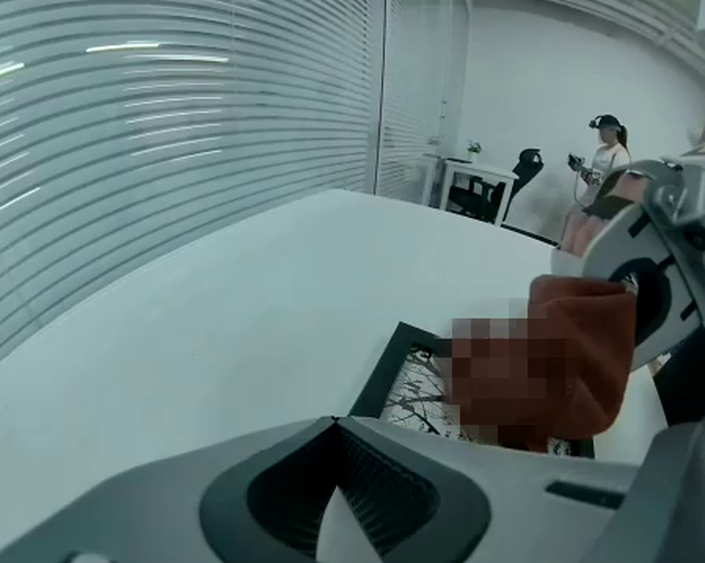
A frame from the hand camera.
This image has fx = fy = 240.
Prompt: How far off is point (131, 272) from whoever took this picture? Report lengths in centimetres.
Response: Depth: 24.8 cm.

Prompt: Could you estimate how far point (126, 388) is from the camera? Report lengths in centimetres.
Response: Roughly 12.2 cm from the viewpoint.

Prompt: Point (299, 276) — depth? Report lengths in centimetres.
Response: Maybe 26.1 cm.

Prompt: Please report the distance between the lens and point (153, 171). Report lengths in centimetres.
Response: Depth: 25.0 cm.

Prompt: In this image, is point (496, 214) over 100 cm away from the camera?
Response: Yes

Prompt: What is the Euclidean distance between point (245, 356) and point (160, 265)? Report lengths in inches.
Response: 8.4 in

